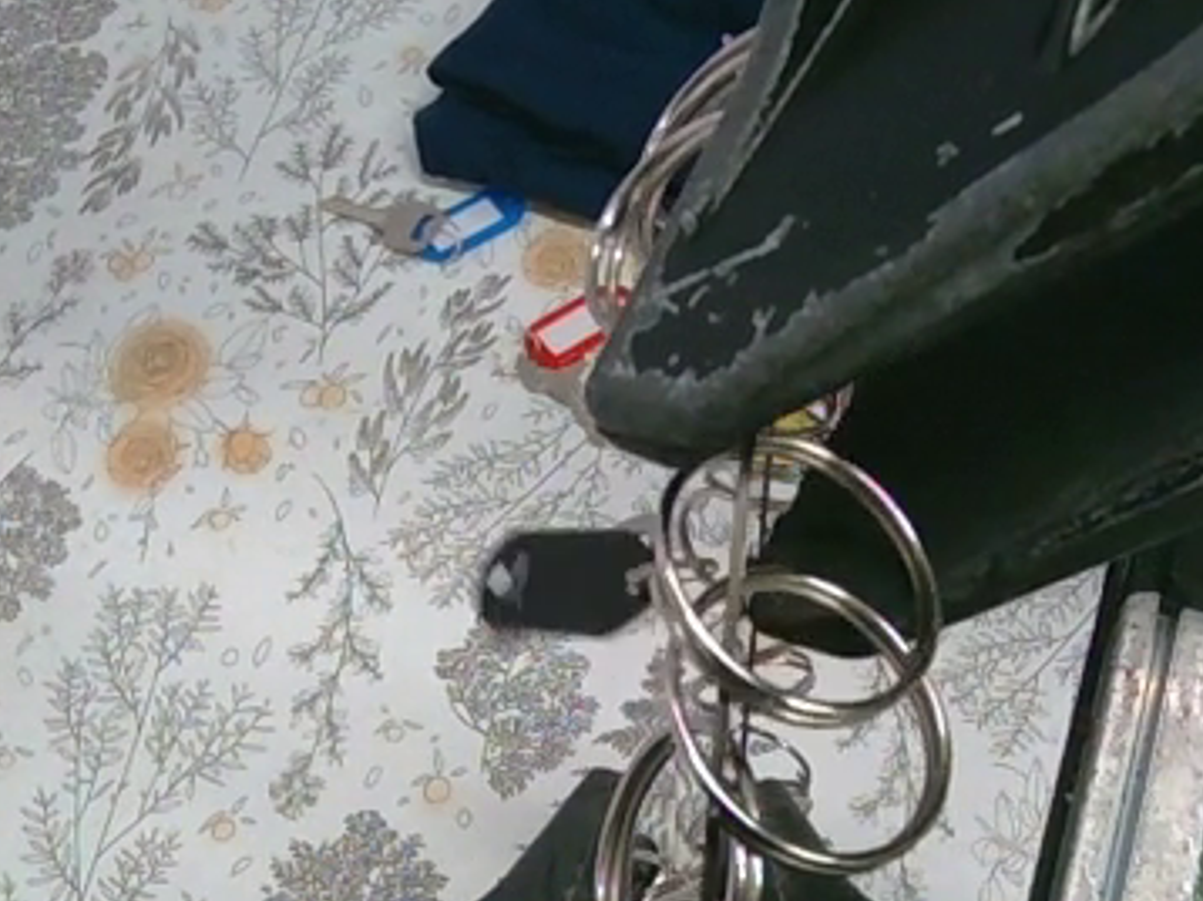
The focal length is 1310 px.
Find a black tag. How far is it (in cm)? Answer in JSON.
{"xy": [546, 579], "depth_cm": 46.5}
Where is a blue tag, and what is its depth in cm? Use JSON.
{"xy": [485, 216], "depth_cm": 52.7}
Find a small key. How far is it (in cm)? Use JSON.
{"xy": [404, 220], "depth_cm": 52.6}
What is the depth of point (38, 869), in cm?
42.9
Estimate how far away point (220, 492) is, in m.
0.482
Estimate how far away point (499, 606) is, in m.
0.463
